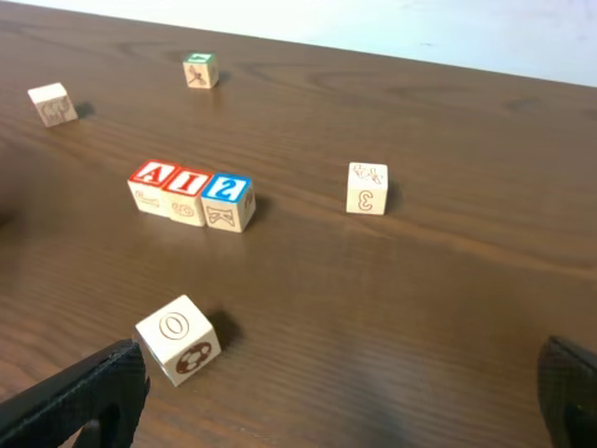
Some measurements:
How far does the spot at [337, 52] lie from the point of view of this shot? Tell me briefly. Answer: Its depth is about 56.1 cm.
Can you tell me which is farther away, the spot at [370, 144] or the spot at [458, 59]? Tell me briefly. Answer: The spot at [458, 59], it's more distant.
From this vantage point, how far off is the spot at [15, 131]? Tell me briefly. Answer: It's about 42.6 cm away.
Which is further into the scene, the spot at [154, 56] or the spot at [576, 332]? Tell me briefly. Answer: I'd go with the spot at [154, 56].
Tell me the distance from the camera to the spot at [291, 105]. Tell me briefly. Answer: About 45.3 cm from the camera.
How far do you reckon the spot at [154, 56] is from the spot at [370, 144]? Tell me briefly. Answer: Close to 34.5 cm.
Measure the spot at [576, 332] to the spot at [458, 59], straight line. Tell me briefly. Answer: Around 42.6 cm, point to point.
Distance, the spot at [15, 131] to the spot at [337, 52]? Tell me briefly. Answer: I'd say 39.1 cm.
